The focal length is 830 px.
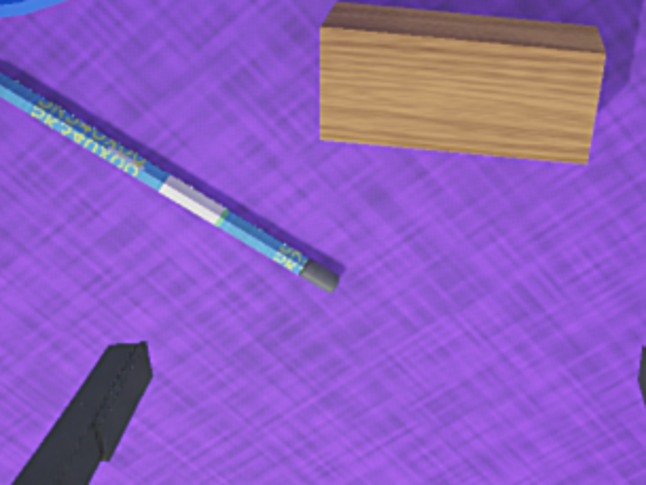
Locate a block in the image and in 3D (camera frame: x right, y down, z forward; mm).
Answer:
(458, 83), at (40, -47, 238)

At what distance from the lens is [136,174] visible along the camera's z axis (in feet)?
0.979

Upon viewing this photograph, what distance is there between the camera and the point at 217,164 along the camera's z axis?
0.980 feet

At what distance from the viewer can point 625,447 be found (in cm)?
33.6

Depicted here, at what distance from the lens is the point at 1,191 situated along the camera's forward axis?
322 millimetres

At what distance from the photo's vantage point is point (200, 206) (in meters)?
0.301

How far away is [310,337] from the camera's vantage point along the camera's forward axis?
0.333m

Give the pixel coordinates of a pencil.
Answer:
(153, 176)
